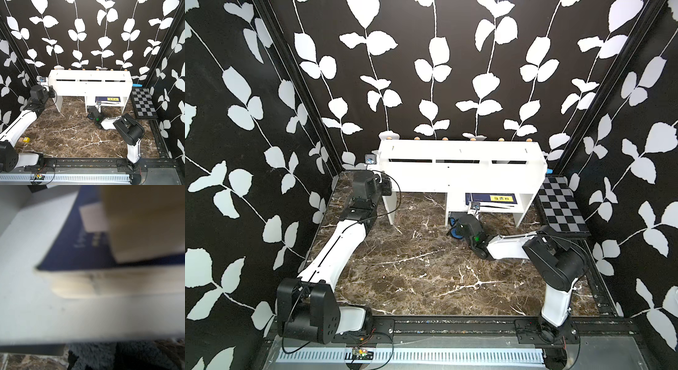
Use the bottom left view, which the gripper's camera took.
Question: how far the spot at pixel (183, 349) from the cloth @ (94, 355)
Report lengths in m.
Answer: 0.118 m

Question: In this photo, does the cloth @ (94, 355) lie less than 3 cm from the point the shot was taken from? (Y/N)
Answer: N

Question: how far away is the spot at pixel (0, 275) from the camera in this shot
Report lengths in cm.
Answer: 7.1 cm

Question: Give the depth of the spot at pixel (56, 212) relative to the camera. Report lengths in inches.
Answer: 3.8 in

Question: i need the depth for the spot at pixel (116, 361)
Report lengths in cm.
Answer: 6.7 cm

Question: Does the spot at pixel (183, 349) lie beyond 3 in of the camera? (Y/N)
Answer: Y

